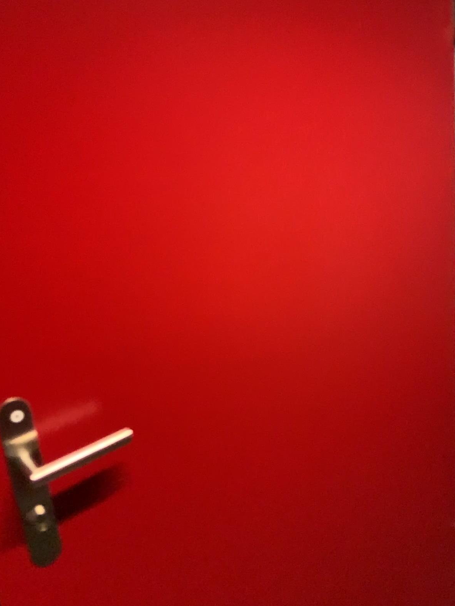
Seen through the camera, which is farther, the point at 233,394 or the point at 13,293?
the point at 233,394

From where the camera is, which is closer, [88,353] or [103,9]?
[103,9]

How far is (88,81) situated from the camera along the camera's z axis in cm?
71

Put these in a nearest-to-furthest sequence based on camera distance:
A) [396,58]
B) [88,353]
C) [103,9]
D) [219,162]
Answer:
[103,9] → [88,353] → [219,162] → [396,58]

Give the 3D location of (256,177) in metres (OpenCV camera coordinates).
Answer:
(0.04, -0.18, 0.88)

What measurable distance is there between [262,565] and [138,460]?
1.12 feet

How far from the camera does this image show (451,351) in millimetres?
1243

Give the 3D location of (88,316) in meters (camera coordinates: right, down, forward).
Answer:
(-0.17, 0.02, 0.77)

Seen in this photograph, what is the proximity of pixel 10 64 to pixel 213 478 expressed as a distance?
2.08 feet

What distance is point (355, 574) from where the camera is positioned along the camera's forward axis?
119 cm

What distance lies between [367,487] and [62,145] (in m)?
0.83

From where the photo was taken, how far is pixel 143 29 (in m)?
0.74

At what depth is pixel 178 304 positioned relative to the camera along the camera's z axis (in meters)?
0.85

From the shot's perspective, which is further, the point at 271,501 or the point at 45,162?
the point at 271,501

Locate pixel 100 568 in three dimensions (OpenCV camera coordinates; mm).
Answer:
(-175, 364, 852)

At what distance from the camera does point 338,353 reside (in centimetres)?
105

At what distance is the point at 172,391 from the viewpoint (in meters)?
0.87

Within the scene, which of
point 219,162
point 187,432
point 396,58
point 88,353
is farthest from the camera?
point 396,58

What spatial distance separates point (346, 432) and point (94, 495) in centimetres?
48

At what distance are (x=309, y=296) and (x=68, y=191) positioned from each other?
1.41ft

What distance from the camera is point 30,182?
0.70 m

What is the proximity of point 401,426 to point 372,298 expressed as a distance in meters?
0.28

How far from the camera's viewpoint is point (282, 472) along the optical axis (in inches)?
40.3
